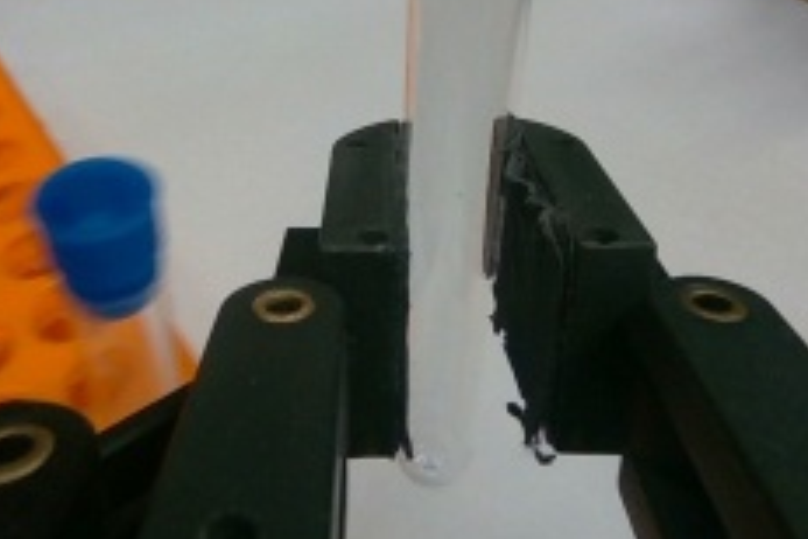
Operator: how wide would u say the blue cap seen at (96,197) is
Robot: 13 millimetres
Operator: What's the z-distance of the blue cap seen at (96,197) from the camera?
Robot: 101 millimetres
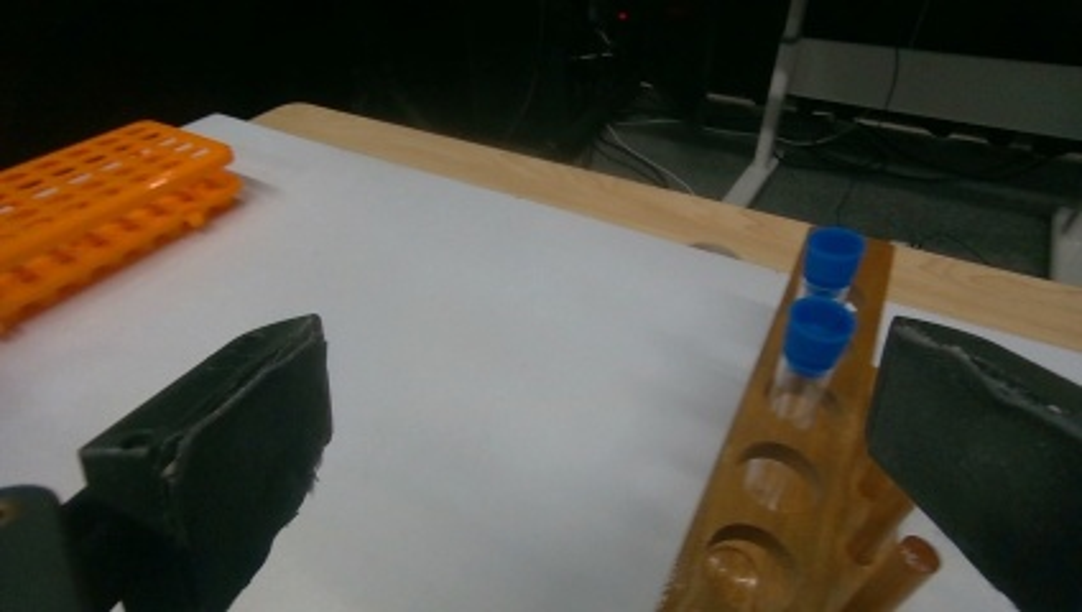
Operator: how wide would u say the blue-capped test tube seen at (820,327) is
Robot: 14 millimetres
Operator: What's the z-distance of the blue-capped test tube seen at (820,327) from the camera?
Robot: 144 millimetres
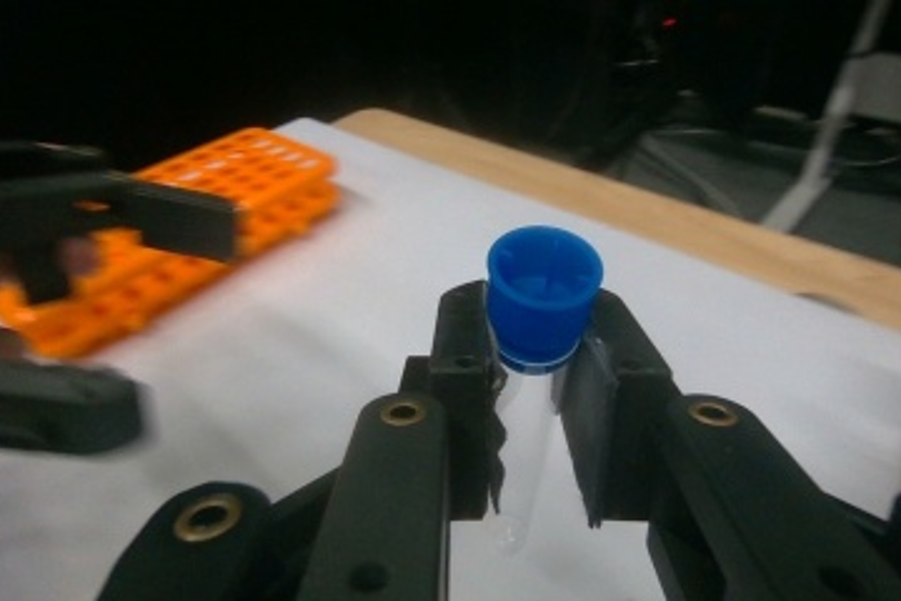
Operator: What's the z-distance of the blue cap from the camera?
Robot: 80 millimetres
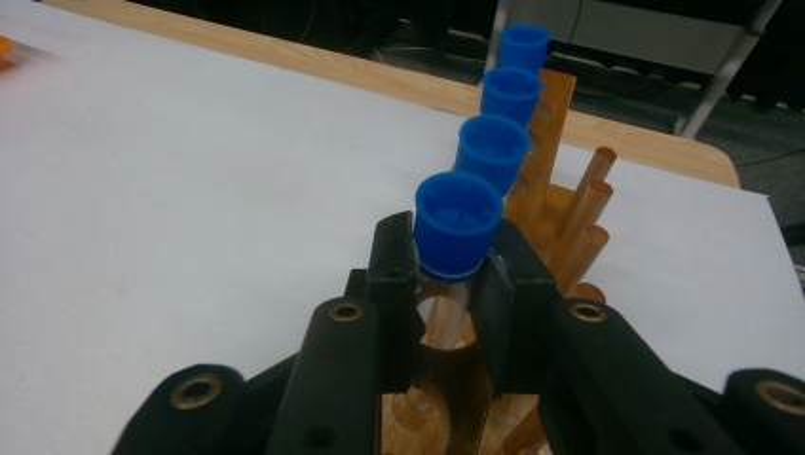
Operator: What's the z-distance of the blue cap seen at (460,205) from the camera?
Robot: 80 millimetres
